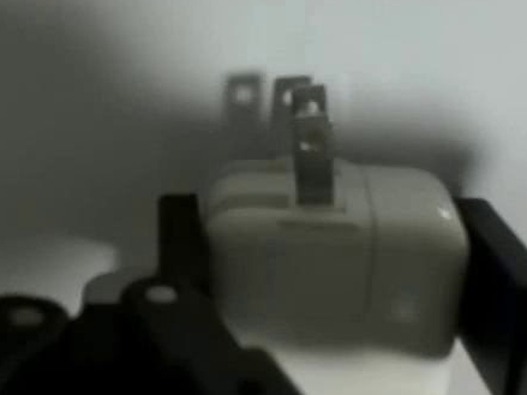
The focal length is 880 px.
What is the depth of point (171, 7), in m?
0.157
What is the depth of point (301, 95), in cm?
15.9
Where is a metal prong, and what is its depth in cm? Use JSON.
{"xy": [311, 115], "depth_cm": 15.4}
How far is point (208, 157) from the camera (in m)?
0.176
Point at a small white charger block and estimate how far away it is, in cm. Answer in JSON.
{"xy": [339, 274], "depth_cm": 14.7}
